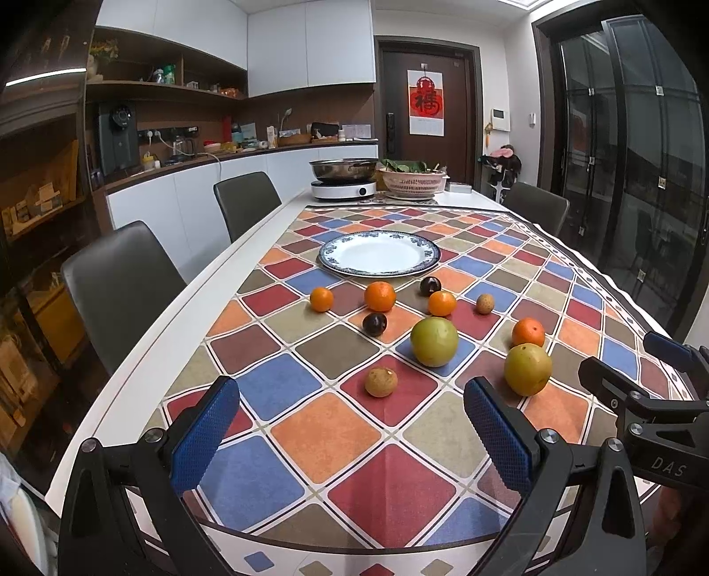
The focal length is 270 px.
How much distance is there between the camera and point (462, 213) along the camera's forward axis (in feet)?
2.561

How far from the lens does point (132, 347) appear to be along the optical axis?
0.566 metres

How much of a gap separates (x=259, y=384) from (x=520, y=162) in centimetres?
249.2

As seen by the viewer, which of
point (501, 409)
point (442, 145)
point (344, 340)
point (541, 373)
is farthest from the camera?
point (442, 145)

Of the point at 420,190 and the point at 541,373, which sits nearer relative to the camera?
the point at 541,373

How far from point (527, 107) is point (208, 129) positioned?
2.564 metres

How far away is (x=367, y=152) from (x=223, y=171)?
110.6cm

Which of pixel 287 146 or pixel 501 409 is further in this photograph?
pixel 287 146

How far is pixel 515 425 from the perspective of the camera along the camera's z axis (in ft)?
0.227

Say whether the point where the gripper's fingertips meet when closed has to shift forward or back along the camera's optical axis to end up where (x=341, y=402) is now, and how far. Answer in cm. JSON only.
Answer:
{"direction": "forward", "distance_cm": 9.9}

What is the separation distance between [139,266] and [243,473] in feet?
2.504

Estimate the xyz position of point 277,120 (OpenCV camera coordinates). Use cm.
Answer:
(-65.1, -158.1, 194.6)

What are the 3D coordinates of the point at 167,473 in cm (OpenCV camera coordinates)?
(-4.8, 4.5, 4.8)

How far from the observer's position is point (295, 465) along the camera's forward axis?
177 mm

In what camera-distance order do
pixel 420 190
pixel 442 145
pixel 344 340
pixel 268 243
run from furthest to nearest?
pixel 442 145
pixel 420 190
pixel 268 243
pixel 344 340

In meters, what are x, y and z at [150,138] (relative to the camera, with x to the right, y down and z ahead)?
(-1.146, -0.930, 1.022)

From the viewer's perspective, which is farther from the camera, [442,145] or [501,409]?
[442,145]

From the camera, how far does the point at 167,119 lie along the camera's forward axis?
114.7 cm

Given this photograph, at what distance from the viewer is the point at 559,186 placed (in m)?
1.471

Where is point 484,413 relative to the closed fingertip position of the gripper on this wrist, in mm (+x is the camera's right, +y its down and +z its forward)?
(50, 7, -43)

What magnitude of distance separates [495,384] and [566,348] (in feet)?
0.434

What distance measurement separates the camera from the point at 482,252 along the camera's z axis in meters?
0.507

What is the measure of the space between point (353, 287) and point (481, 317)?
18.7 centimetres

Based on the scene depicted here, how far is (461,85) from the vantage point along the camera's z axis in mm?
1816

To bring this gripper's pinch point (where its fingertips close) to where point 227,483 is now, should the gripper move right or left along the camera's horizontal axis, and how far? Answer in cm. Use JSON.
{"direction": "left", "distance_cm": 9.4}

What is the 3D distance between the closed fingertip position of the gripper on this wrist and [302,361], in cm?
15.5

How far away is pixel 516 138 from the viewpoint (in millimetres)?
1752
